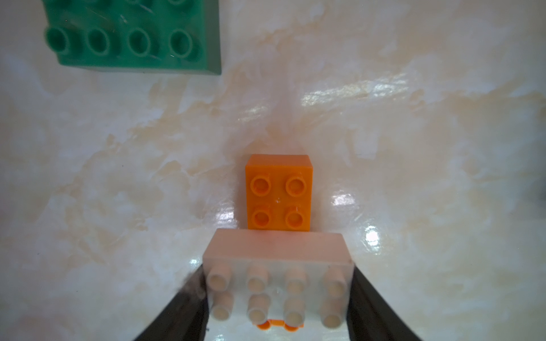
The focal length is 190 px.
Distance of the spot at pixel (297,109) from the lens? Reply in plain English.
0.09 metres.

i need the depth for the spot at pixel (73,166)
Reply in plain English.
Looks like 0.11 metres.

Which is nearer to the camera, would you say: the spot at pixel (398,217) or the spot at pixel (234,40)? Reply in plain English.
The closer one is the spot at pixel (234,40).

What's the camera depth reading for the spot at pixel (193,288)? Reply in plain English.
0.07 metres.

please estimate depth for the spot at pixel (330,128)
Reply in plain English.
About 0.10 metres.

